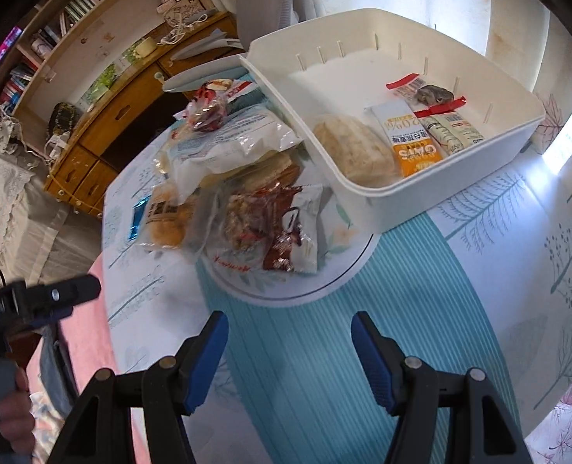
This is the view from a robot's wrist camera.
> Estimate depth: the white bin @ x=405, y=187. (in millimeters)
120mm.
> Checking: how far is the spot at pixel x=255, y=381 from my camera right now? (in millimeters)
181mm.
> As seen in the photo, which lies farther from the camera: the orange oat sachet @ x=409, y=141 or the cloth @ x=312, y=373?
The orange oat sachet.
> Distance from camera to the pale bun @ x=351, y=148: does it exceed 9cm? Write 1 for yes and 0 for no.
1
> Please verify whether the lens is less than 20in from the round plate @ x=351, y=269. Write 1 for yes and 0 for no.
1
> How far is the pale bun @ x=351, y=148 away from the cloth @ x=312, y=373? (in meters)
0.193m.
